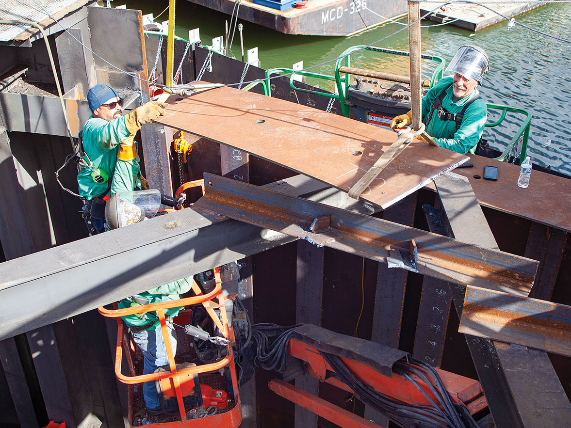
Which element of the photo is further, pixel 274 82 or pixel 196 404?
pixel 274 82

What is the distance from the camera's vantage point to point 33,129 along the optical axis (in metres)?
5.60

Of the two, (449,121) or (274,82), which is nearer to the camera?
(449,121)

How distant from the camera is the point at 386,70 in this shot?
743 inches

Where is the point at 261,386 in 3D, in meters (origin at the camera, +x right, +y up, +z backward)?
(-0.29, -2.07, -6.62)

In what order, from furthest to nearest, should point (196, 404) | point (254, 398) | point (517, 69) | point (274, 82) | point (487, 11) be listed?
point (487, 11), point (517, 69), point (274, 82), point (254, 398), point (196, 404)

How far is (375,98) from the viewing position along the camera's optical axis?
7467 millimetres

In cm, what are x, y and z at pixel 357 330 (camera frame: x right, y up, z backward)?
(77, -125, -589)

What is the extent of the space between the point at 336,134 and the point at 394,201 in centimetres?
104

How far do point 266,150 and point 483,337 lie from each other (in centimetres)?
186

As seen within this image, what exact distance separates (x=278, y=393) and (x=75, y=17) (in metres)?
4.69

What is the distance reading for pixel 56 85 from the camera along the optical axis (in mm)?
5927

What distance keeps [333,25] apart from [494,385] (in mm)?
19585

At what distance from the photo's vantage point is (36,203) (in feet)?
19.8

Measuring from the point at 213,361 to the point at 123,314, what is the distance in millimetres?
1342

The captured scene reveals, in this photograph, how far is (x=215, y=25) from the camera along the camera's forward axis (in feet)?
76.8

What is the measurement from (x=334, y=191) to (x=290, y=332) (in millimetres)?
1646

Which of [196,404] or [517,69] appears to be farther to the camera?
[517,69]

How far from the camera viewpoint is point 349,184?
341 cm

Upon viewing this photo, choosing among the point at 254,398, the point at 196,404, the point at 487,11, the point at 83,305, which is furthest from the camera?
the point at 487,11

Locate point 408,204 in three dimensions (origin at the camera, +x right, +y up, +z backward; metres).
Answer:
(1.10, 0.09, -4.96)

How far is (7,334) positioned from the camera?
11.1ft

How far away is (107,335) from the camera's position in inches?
266
